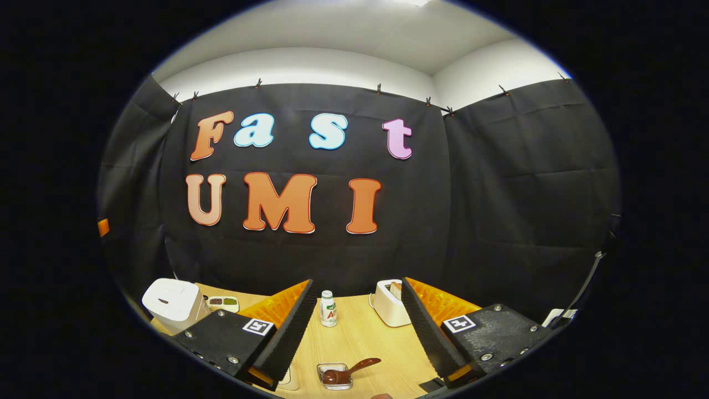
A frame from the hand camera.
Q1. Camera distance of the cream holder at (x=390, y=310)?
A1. 50.9 centimeters

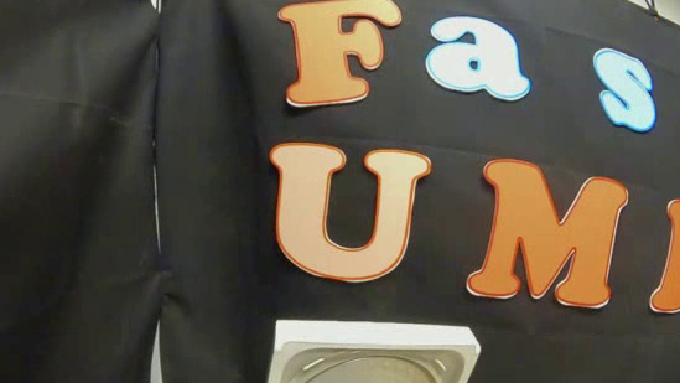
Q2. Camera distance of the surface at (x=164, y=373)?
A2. 85.5 centimeters

